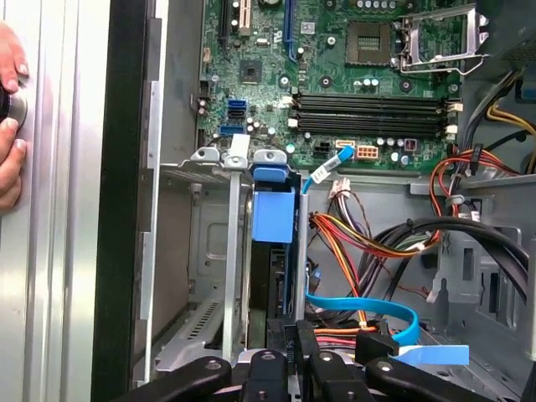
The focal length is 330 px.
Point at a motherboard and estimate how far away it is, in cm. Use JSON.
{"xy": [304, 75], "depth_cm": 31.1}
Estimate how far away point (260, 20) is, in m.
0.313
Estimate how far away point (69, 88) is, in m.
0.341
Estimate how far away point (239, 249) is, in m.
0.180
